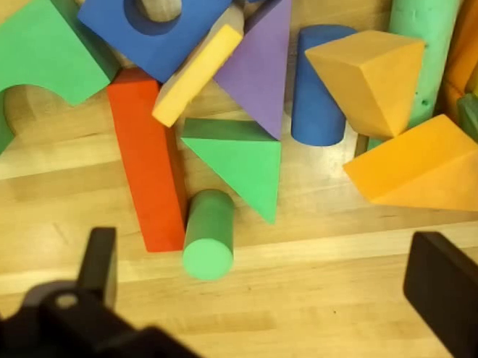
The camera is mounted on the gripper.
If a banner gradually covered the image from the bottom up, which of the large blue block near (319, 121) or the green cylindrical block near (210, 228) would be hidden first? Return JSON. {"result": "the green cylindrical block"}
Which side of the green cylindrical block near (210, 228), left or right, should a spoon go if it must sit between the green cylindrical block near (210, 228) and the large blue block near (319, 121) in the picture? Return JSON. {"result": "right"}
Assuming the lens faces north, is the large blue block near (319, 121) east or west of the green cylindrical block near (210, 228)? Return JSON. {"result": "east"}
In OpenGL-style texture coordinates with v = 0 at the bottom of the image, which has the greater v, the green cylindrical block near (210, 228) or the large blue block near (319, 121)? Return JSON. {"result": "the large blue block"}
